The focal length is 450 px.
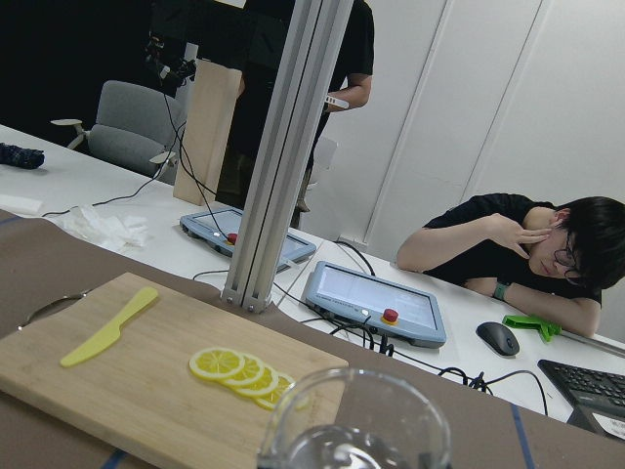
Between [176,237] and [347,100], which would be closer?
[176,237]

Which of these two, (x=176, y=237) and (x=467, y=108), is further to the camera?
(x=467, y=108)

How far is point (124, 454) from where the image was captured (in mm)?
383

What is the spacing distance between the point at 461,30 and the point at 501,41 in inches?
7.79

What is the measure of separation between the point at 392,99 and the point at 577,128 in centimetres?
92.1

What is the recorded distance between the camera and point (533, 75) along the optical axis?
7.195 feet

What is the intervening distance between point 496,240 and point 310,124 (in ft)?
2.49

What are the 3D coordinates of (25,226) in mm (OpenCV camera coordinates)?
(-443, -10, 694)

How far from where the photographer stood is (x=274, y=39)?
1146 mm

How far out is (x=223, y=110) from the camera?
125.3 cm

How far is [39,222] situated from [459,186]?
210.4 cm

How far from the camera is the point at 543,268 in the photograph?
112.7 centimetres

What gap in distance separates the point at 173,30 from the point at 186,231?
1.795 ft

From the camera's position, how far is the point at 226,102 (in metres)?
1.25

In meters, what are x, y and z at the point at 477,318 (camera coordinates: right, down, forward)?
(0.404, 0.211, 1.117)

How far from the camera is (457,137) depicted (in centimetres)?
234.4

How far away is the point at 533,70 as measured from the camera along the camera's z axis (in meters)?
2.19

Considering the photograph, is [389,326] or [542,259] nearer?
[389,326]

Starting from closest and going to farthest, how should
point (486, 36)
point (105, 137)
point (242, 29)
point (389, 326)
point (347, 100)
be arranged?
point (389, 326) < point (242, 29) < point (347, 100) < point (486, 36) < point (105, 137)

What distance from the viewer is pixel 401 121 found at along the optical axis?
238.7 centimetres

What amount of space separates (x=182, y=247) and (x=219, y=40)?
1.847 ft

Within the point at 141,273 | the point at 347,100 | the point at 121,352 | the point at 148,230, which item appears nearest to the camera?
the point at 121,352

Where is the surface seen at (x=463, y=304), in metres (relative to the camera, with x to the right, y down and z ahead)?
(0.389, 0.186, 1.173)
